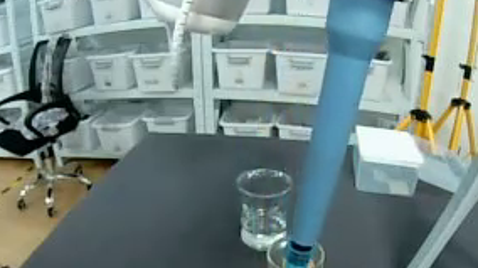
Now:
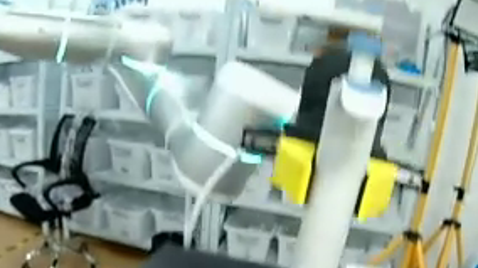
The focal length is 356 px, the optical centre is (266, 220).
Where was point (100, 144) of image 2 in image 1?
[79, 64]
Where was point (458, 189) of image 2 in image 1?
[465, 67]
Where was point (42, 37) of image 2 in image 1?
out of view
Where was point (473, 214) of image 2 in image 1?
out of view
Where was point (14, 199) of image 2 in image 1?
out of view
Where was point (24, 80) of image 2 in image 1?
out of view
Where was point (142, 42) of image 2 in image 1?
out of view
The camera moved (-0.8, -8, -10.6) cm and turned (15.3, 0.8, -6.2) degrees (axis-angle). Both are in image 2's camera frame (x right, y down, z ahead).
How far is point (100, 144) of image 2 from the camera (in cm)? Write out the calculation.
In image 1: (79, 64)
Lens distortion: too large to triangulate
Estimated depth ≈ 213.2 cm
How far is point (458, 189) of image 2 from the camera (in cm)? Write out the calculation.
In image 1: (465, 67)
Lens distortion: too large to triangulate
Estimated depth ≈ 184.3 cm
